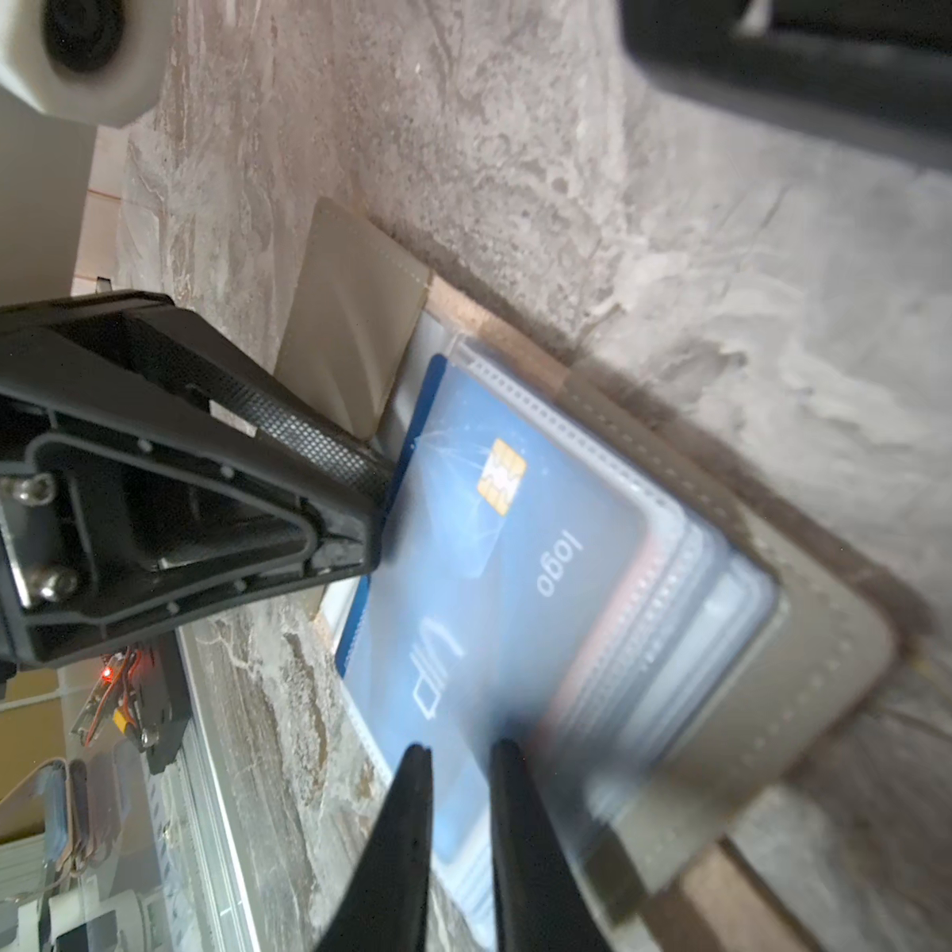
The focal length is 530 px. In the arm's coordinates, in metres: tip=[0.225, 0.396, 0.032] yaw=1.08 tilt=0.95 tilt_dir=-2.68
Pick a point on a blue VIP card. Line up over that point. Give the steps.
Blue VIP card: at (512, 537)
Going straight down, the gripper lands at: (484, 758)
Error right in the image ≈ 0.007 m
Error up in the image ≈ 0.039 m
Image right, in the arm's axes = (cos(yaw), sin(yaw)) = (cos(1.08), sin(1.08)) = (0.471, 0.882)
Image up, in the arm's axes = (-sin(yaw), cos(yaw)) = (-0.882, 0.471)
Move = error right * image right + error up * image up = 0.007 * (0.471, 0.882) + 0.039 * (-0.882, 0.471) = (-0.031, 0.025) m
New position = tip + move = (0.225, 0.396) + (-0.031, 0.025) = (0.194, 0.421) m
Length of the move = sqrt((-0.031)^2 + 0.025^2) = 0.040 m
Lined up already (within 0.02 m)? 0.040 >= 0.02, so no
